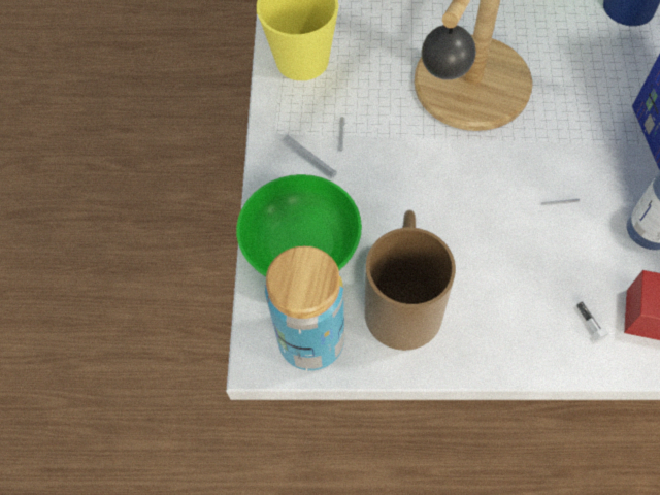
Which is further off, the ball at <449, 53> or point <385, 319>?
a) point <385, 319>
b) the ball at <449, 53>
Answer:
a) point <385, 319>
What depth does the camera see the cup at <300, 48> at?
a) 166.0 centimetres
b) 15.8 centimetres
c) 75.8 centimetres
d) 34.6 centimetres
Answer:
c) 75.8 centimetres
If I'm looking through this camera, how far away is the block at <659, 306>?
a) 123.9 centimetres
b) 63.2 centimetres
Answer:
b) 63.2 centimetres
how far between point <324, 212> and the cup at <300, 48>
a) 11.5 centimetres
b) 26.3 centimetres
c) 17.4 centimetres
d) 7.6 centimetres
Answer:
c) 17.4 centimetres
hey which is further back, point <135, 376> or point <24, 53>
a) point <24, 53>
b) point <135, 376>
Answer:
a) point <24, 53>
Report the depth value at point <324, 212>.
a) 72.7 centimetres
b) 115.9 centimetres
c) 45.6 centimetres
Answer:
a) 72.7 centimetres
